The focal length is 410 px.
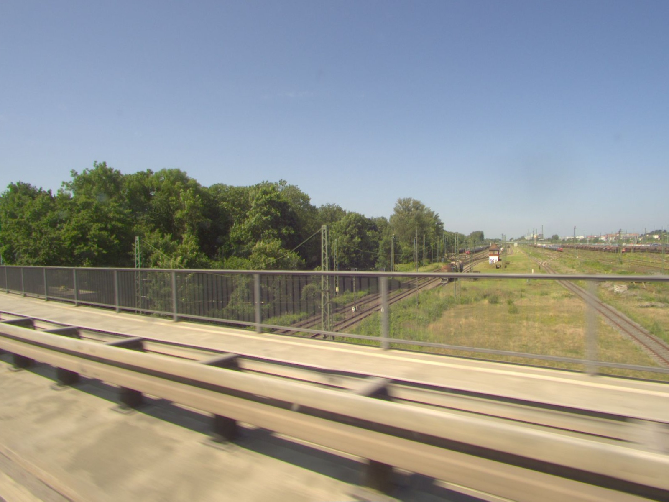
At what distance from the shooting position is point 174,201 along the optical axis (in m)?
77.1

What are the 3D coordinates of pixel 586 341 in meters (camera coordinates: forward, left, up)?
(38.03, -24.26, -8.36)

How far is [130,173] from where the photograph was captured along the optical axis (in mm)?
80406

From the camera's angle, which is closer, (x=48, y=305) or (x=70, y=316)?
(x=70, y=316)

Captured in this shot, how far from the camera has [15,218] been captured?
5456 cm

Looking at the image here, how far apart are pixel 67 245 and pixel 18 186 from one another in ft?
88.5

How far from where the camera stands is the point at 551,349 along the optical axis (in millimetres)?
35551

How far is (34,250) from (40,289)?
41514 mm

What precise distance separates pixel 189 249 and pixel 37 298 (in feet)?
164

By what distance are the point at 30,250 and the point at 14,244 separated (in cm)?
438

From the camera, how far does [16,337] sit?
14.9ft

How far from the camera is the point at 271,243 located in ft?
199

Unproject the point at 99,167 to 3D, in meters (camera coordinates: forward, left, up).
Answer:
(70.89, 39.04, 13.31)

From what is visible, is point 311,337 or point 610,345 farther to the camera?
point 311,337

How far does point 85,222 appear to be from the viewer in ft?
168

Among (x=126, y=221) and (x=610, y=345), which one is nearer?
(x=610, y=345)

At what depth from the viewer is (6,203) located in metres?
58.7

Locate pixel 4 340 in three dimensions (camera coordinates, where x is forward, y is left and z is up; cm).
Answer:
(490, 377, -99)

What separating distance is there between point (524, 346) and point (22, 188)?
73.8m

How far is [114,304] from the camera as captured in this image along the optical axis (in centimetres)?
984

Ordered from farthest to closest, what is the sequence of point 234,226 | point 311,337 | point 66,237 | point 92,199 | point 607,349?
point 234,226
point 92,199
point 66,237
point 311,337
point 607,349

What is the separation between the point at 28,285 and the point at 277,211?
64055 millimetres

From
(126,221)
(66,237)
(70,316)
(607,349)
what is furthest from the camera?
(126,221)
